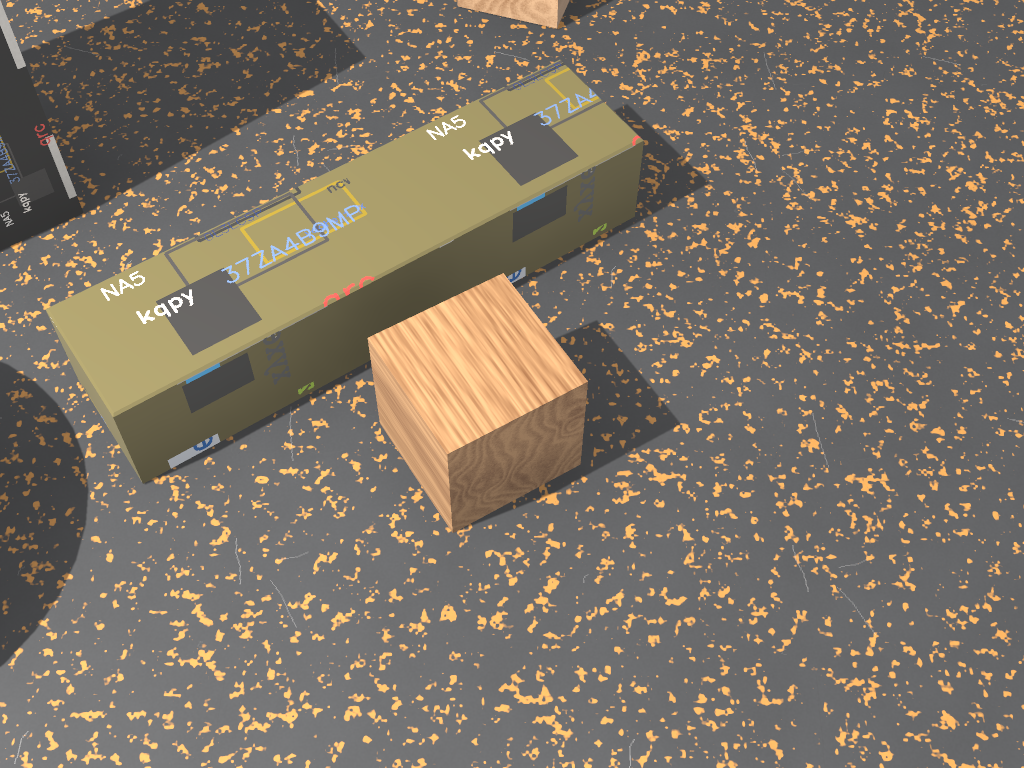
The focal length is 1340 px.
The camera sees the spot at 135,422 at a depth of 38.3 centimetres.
Relative to the camera, the spot at 498,498 sits at a depth of 39.8 centimetres.
Between the spot at 130,94 and the cube at 479,400, the one closer to the camera is the cube at 479,400.
The box at 345,265 lies at a distance from the cube at 479,400 of about 6.7 centimetres.
